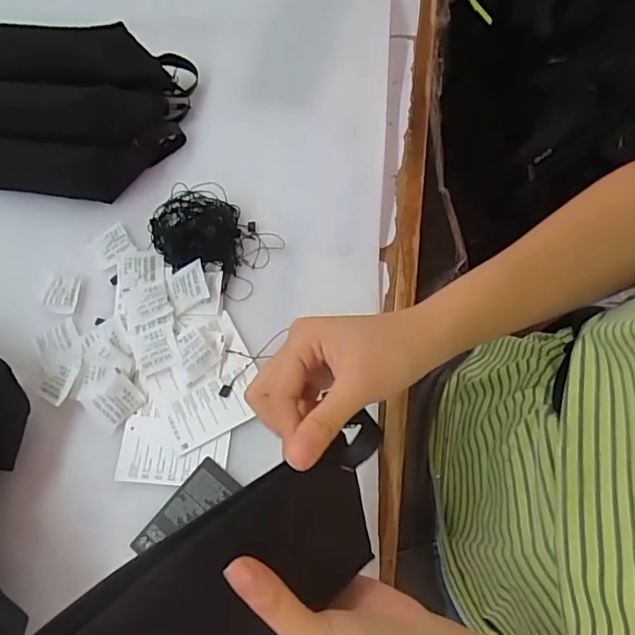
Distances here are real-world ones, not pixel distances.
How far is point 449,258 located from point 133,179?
39.3 centimetres

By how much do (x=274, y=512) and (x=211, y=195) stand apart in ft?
1.07

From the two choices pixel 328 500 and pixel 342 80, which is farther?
pixel 342 80

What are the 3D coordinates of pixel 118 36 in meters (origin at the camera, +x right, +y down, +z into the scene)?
(-0.186, -0.257, 0.501)

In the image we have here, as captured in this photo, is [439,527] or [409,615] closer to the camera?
[409,615]

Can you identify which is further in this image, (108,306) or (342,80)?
(342,80)

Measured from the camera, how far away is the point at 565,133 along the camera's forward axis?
777mm

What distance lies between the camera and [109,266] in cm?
47.4

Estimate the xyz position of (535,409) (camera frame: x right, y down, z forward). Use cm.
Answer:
(15.3, 6.6, 36.4)

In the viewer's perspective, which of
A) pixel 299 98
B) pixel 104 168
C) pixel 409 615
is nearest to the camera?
pixel 409 615

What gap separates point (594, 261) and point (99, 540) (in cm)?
40.3

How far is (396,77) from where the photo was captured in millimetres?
572

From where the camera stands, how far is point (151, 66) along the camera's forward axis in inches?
21.08

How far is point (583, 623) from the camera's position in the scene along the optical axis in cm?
26.6

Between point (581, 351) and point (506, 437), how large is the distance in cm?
7.8

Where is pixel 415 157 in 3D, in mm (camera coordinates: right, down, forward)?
(94, -153, 527)

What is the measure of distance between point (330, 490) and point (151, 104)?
1.400 feet

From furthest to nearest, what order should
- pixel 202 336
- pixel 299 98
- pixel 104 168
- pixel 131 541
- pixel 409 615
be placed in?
pixel 299 98 > pixel 104 168 > pixel 202 336 > pixel 131 541 > pixel 409 615

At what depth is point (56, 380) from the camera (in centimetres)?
41.8

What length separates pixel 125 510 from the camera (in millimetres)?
383

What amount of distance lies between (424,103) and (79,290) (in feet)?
1.28

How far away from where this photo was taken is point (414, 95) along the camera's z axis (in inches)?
22.50

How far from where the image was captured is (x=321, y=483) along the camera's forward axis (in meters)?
0.26
